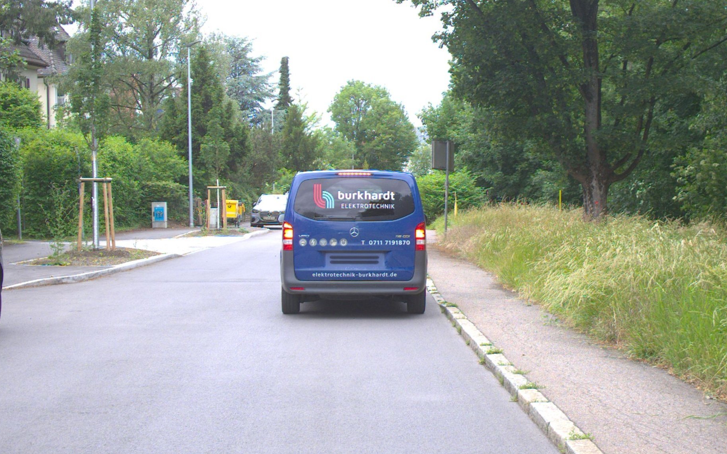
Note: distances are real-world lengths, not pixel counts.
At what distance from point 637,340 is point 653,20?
2535cm

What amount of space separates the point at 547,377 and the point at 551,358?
1.32 m

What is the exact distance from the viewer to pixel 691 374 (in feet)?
35.6

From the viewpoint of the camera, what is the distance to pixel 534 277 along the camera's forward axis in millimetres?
19486

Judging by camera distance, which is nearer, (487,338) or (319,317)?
(487,338)

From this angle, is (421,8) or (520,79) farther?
(421,8)

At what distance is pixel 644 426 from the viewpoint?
8.60m

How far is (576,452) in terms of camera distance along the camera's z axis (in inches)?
310

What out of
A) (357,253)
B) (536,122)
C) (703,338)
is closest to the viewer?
(703,338)

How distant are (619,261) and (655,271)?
1.01 metres

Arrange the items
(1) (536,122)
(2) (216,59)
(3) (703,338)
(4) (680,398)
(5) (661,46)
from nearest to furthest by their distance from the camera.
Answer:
(4) (680,398)
(3) (703,338)
(5) (661,46)
(1) (536,122)
(2) (216,59)

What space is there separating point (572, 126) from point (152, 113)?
37.8 metres

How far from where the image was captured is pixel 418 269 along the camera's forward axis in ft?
53.6

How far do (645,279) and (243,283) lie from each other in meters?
12.5

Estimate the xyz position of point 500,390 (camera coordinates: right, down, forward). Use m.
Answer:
(1.08, 1.29, 10.74)

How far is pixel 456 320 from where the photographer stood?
16.7m

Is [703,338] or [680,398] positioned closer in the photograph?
[680,398]

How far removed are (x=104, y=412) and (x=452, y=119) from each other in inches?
2754

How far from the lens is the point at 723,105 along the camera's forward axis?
4385cm

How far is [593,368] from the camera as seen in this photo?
37.3 ft

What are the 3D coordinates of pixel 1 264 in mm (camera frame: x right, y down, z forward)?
(-4050, 413, 15197)

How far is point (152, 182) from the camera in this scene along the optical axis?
57.9 metres

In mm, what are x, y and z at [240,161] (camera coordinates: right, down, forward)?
(-5909, -3134, 65175)
